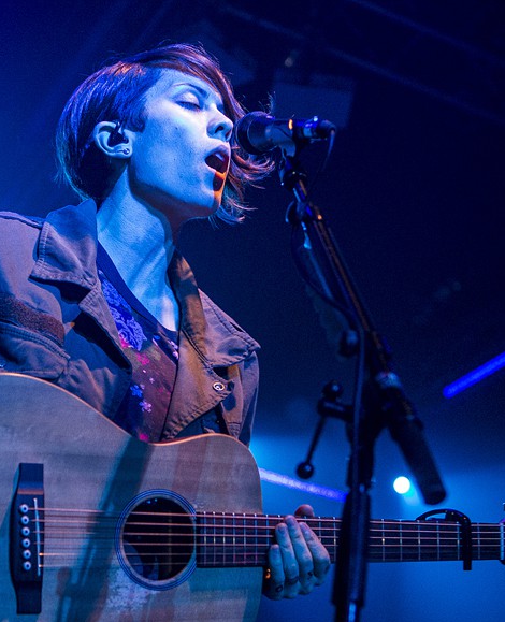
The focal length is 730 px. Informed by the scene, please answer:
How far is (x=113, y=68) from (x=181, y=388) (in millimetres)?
1508

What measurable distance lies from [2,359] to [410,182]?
16.7ft

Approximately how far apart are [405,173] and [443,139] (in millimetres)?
411

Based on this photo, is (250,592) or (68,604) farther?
(250,592)

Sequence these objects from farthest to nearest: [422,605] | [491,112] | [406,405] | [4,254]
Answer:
[422,605] > [491,112] > [4,254] > [406,405]

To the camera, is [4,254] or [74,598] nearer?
[74,598]

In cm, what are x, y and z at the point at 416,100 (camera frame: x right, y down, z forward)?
(135, -174, 622)

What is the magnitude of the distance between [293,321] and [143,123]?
461 centimetres

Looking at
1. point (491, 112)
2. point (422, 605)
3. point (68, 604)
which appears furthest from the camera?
point (422, 605)

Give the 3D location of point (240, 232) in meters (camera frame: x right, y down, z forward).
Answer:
(-0.11, -0.68, 6.43)

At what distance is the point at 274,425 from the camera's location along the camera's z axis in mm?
7890

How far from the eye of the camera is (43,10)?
16.6ft

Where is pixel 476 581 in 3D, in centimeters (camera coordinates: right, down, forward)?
(228, 277, 748)

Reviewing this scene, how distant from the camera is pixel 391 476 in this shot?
25.6 ft

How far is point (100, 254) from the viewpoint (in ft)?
8.78

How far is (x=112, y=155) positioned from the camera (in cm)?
291

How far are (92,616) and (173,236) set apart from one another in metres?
1.48

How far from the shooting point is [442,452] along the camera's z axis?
7765mm

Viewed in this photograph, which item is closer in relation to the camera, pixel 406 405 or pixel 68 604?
pixel 406 405

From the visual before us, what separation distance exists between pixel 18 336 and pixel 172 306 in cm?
77

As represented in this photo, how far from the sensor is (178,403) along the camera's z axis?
7.91 ft

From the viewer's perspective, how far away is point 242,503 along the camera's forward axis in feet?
7.68

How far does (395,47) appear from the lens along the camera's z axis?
6025 mm
